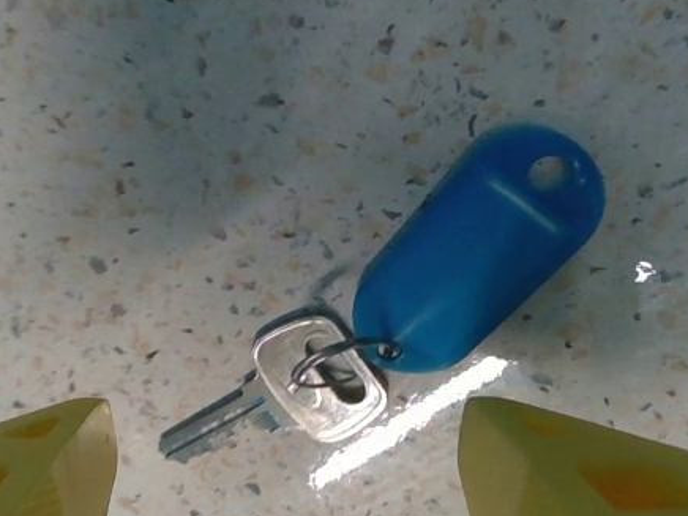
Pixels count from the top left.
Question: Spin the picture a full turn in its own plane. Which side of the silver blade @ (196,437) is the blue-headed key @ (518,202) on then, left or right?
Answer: right

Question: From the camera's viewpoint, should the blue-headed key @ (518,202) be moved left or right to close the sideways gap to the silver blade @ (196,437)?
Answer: left

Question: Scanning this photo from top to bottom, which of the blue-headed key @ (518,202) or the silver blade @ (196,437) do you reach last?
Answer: the silver blade

